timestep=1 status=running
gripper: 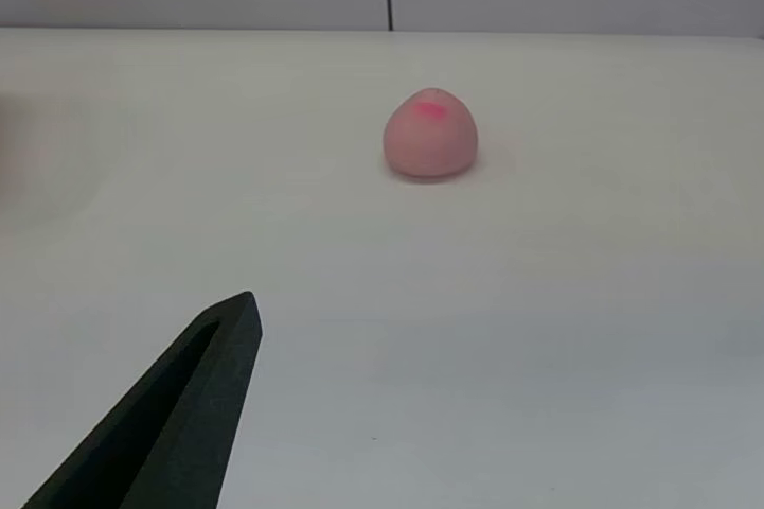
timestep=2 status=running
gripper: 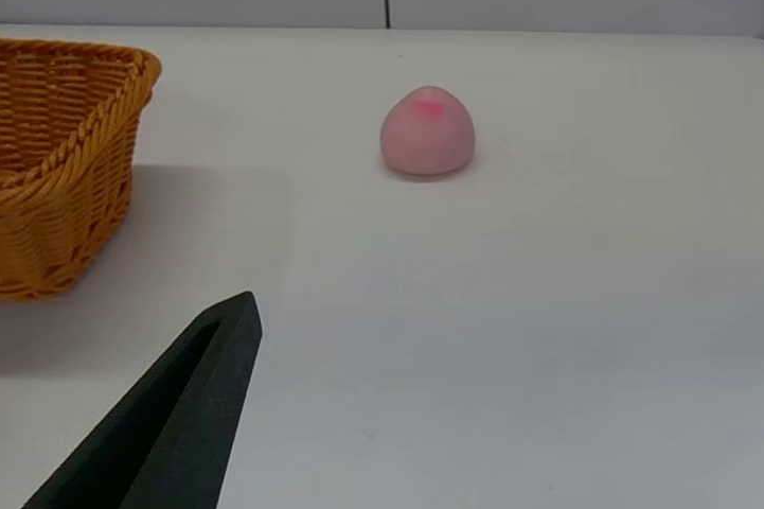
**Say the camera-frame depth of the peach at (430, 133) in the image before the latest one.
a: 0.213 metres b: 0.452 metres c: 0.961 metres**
b: 0.452 metres

